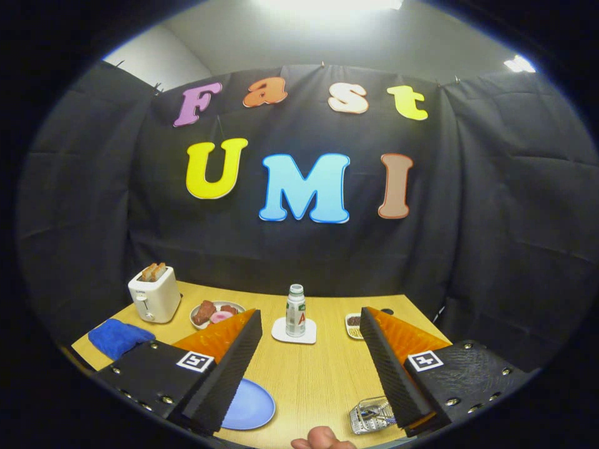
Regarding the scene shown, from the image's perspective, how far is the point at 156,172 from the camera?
77.0cm

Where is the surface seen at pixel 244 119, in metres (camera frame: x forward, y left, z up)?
(0.723, 0.235, 0.499)

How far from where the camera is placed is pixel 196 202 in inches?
30.41

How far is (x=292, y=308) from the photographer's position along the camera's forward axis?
49.8 centimetres

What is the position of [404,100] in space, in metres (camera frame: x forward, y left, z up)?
(0.662, -0.448, 0.646)

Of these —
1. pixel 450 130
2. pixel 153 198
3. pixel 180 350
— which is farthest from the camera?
pixel 153 198

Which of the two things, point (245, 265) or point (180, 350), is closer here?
point (180, 350)

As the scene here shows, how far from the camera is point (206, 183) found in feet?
2.495

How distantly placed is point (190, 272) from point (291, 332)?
0.567 metres

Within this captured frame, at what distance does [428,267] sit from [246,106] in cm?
109.9

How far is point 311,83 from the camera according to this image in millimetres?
685

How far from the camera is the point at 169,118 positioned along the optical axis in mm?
741

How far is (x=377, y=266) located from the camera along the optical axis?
0.756 metres

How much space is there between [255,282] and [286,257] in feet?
0.590

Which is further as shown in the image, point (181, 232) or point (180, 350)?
point (181, 232)

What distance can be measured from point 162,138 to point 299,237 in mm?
874

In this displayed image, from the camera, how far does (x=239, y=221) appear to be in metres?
0.769
